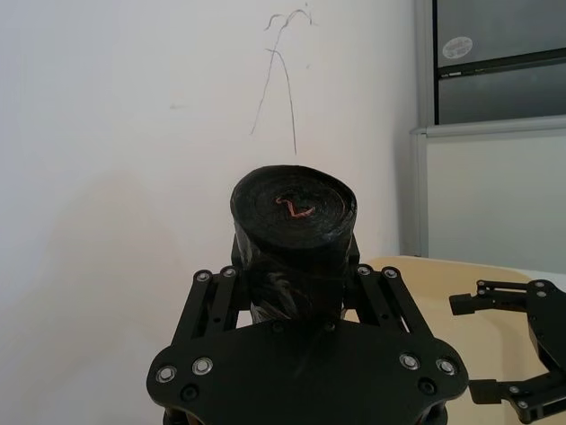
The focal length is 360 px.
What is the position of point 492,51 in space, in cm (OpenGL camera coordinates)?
(76.9, 59.0, -128.2)

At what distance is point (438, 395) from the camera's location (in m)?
0.098

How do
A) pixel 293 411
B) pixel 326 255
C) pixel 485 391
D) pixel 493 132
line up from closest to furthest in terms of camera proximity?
pixel 293 411
pixel 326 255
pixel 485 391
pixel 493 132

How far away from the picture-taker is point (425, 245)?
1.116 metres

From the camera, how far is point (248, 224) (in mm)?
136

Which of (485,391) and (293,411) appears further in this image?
(485,391)

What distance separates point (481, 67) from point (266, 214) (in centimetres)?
150.1

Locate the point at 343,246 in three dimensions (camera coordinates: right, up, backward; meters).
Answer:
(0.023, -0.013, -0.136)

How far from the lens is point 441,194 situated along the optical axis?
1049 millimetres

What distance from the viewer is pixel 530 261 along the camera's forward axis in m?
0.980

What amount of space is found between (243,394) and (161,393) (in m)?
0.025

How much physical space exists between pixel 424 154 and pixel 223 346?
104.9 cm

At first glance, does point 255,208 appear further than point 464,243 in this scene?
No

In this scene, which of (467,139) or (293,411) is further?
(467,139)

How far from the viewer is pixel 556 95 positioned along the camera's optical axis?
1221 mm

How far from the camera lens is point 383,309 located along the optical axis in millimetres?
140

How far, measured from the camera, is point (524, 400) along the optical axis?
0.216 m

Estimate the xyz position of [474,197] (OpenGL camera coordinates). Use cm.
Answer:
(55.0, 4.4, -100.6)

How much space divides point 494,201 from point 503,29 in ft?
2.318

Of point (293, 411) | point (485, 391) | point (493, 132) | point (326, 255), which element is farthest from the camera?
point (493, 132)

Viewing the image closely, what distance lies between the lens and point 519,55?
4.097ft

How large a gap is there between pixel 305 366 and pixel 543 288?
0.869 feet

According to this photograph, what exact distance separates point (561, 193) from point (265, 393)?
1.087 m
